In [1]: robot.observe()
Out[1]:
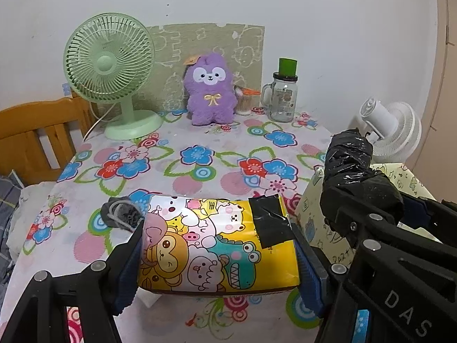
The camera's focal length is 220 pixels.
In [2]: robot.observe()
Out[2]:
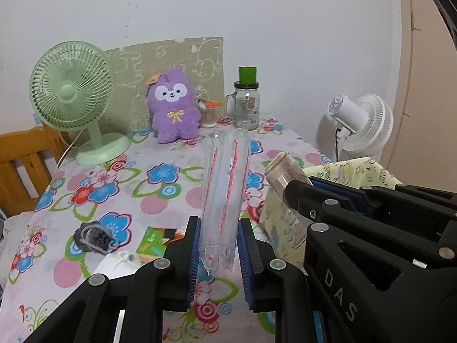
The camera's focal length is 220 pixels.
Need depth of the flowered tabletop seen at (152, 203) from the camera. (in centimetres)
37.6
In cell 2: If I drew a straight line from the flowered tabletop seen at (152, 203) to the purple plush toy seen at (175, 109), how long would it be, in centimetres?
28.9
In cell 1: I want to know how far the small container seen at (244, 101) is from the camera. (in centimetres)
61.9
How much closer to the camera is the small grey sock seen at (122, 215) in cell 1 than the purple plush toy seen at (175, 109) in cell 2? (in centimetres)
28.6
